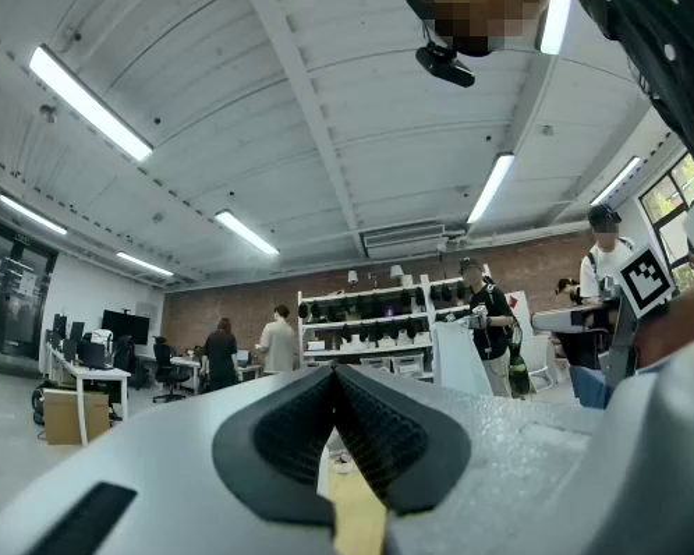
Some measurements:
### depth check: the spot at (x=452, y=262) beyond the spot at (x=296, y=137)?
yes

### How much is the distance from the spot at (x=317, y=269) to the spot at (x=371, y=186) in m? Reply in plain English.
Approximately 2.13 m.

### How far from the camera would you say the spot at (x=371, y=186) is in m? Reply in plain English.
Estimated at 2.44 m.

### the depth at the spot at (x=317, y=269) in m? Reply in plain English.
The depth is 4.12 m.

